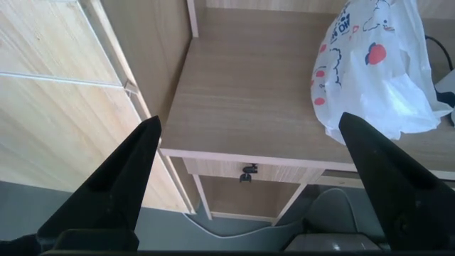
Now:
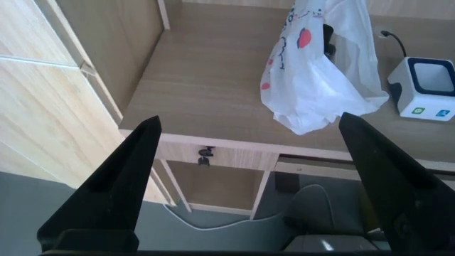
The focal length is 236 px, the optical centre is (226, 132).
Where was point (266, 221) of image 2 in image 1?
[287, 227]
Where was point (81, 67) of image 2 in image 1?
[125, 86]
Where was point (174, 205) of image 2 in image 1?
[194, 213]
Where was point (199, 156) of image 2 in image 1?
[242, 173]
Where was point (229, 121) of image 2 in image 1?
[276, 137]
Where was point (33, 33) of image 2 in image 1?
[79, 53]
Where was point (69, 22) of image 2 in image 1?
[118, 40]
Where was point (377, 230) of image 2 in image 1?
hidden
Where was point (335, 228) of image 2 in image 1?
[359, 233]
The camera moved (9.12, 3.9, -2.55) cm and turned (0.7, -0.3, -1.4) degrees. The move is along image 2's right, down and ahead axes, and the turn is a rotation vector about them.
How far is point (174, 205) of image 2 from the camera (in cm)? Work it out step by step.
Same point in image 1: (194, 213)
Lens distortion: small
Corrected for the turn = (194, 213) rotated by (-0.7, 0.3, 1.4) degrees = (193, 215)
Parallax in x = 193 - 174 = 19 px
Pixels from centre = 193 - 226 = -33 px
Depth = (focal length × move right - pixels from centre × move ahead) / parallax = (236 × 9.12 - (-33) × (-2.55)) / 19 = (2152.32 - 84.15) / 19 = 2068.17 / 19 = 108.9 cm
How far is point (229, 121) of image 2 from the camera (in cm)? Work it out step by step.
Same point in image 1: (276, 137)
Lens distortion: small
Corrected for the turn = (276, 137) rotated by (-0.7, 0.3, 1.4) degrees = (277, 141)
Parallax in x = 277 - 229 = 48 px
Pixels from centre = 277 - 226 = 51 px
Depth = (focal length × move right - pixels from centre × move ahead) / parallax = (236 × 9.12 - 51 × (-2.55)) / 48 = (2152.32 - (-130.05)) / 48 = 2282.37 / 48 = 47.5 cm
